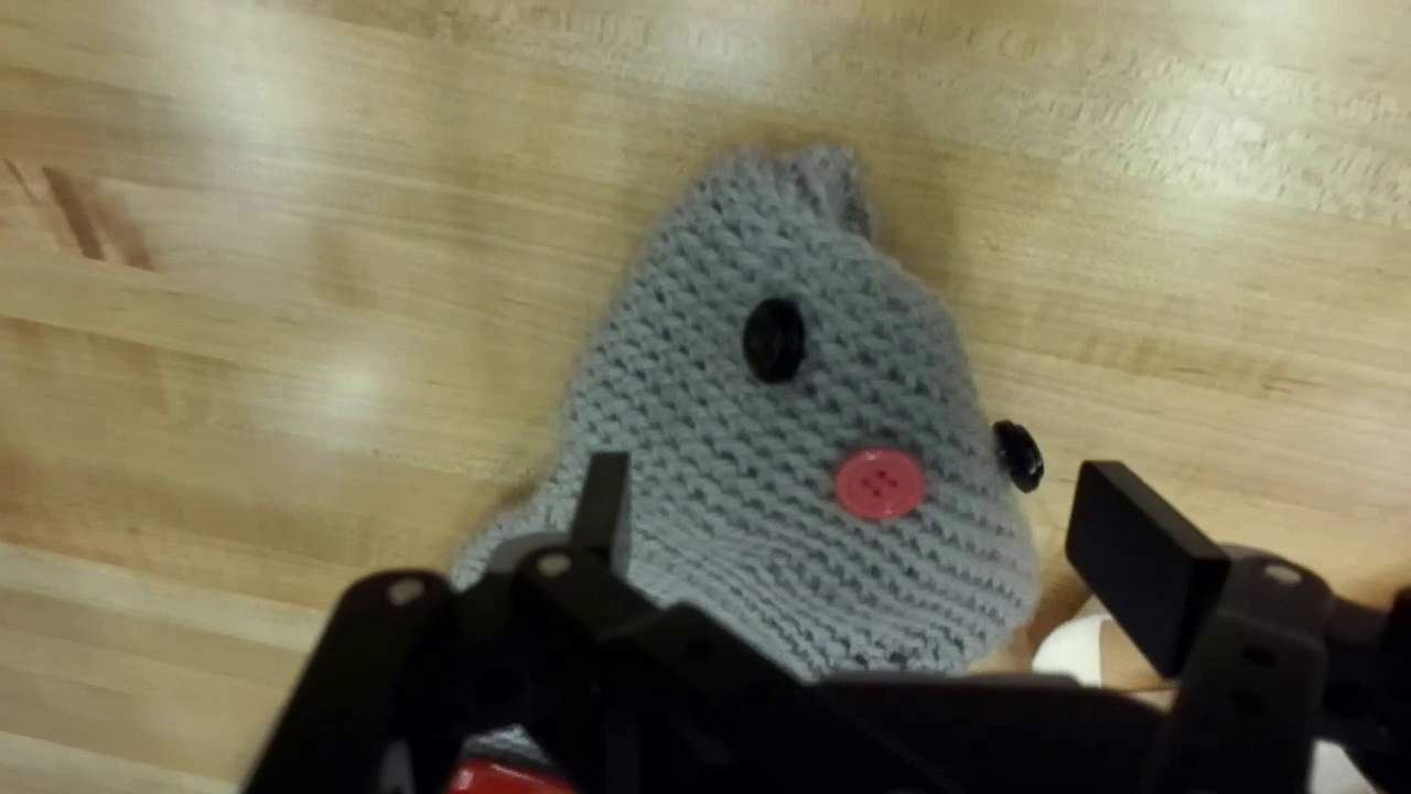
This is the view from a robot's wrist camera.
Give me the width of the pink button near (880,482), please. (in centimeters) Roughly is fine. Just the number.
2

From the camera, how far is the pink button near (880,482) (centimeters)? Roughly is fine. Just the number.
18

